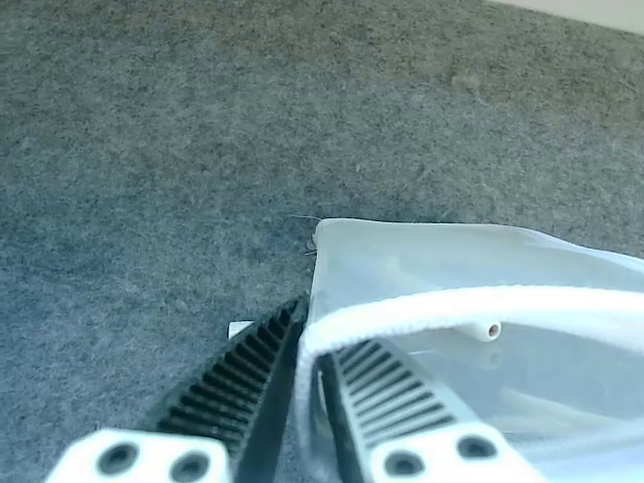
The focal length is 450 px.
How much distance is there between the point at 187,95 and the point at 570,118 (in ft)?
0.889

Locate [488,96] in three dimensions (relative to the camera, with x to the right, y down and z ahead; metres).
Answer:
(0.120, -0.102, 0.330)

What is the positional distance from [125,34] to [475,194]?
25.2cm

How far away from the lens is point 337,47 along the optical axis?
12.63 inches

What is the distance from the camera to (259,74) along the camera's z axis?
303 mm

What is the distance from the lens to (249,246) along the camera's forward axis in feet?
0.870

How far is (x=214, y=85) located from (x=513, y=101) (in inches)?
8.34

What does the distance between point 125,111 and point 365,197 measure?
15.7 centimetres

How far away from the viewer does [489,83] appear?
334mm

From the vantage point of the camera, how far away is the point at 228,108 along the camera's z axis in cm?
29.2

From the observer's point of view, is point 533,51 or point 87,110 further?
point 533,51

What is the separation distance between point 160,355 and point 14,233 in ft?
0.342

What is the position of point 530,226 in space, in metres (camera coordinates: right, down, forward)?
(0.136, -0.007, 0.299)

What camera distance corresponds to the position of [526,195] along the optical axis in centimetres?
30.7

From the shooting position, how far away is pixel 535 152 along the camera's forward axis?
1.050 ft

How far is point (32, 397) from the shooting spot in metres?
0.226

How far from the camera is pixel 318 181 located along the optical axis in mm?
285

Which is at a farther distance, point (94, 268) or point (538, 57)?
point (538, 57)

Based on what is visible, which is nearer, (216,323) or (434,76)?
(216,323)

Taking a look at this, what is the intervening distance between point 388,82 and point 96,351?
248mm

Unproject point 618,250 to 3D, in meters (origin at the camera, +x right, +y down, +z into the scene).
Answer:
(0.197, 0.008, 0.304)
